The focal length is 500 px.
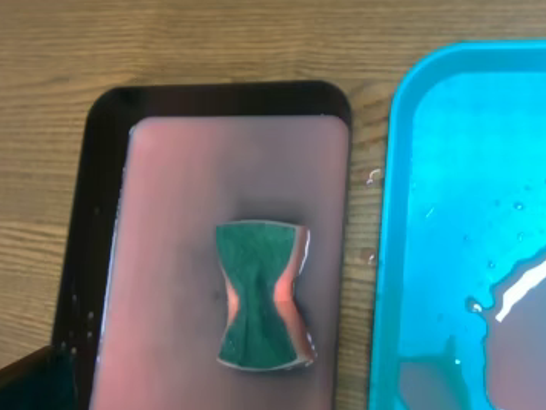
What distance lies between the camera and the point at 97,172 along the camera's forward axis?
36.1cm

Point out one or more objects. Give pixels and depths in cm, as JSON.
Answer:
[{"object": "blue tray", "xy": [394, 197], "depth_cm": 30.4}, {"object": "green sponge", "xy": [264, 297], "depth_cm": 30.4}, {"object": "pinkish puddle", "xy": [522, 380], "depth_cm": 27.2}, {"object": "small black tray", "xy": [98, 228], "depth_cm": 36.2}]

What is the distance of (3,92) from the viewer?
0.443 metres

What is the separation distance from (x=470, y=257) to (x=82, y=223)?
25.4 cm

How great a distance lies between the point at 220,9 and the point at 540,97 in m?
0.242

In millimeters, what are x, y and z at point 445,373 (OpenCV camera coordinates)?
(102, 100, 286)

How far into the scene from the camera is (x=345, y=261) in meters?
0.319

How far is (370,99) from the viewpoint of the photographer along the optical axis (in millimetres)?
334

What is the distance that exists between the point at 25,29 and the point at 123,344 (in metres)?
0.289

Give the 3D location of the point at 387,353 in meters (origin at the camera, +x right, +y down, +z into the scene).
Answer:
(0.068, 0.088, 0.292)

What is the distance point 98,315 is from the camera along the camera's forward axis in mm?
360

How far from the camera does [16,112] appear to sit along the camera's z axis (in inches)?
17.08

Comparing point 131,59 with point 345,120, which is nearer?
point 345,120

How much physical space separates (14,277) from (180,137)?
0.170 metres

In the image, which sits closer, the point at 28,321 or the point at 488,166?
the point at 488,166

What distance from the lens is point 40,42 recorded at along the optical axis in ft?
1.446

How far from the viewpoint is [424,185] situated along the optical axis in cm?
30.9

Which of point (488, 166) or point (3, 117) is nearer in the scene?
point (488, 166)
